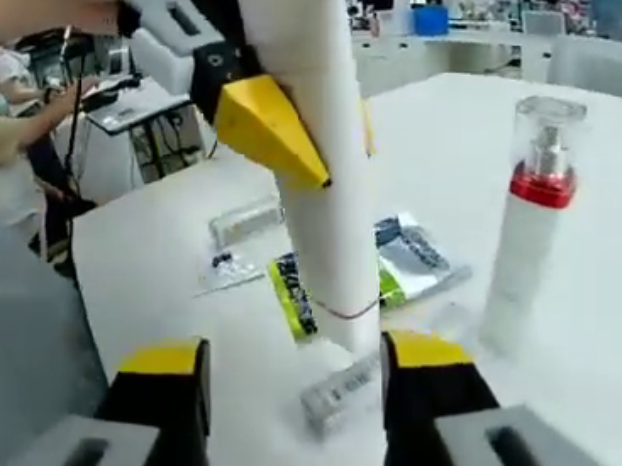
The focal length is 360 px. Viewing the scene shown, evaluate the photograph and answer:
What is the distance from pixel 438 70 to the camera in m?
2.476

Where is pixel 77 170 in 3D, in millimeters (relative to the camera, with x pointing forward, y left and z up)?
(1607, 1265, 299)

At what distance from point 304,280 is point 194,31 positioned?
0.127m

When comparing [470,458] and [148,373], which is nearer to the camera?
[470,458]

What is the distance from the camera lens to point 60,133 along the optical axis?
158.5cm

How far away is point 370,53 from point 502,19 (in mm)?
2848

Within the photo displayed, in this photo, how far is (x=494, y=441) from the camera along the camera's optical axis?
5.7 centimetres

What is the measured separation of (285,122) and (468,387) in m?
0.101

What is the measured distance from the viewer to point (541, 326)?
22.5 cm

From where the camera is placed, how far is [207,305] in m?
0.311

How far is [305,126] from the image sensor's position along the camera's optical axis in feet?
0.407

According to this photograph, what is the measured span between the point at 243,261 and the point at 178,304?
0.080m

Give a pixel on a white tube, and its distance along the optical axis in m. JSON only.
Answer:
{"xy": [339, 241], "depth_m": 0.146}

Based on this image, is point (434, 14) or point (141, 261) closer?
point (141, 261)

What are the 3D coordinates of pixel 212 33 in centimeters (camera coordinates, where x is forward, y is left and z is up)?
(12.2, 3.9, 7.9)

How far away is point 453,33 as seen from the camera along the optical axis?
8.287 ft

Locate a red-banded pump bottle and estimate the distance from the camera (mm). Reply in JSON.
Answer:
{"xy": [527, 224], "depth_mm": 166}

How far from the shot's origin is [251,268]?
348 mm

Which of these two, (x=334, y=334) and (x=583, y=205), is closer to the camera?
(x=334, y=334)
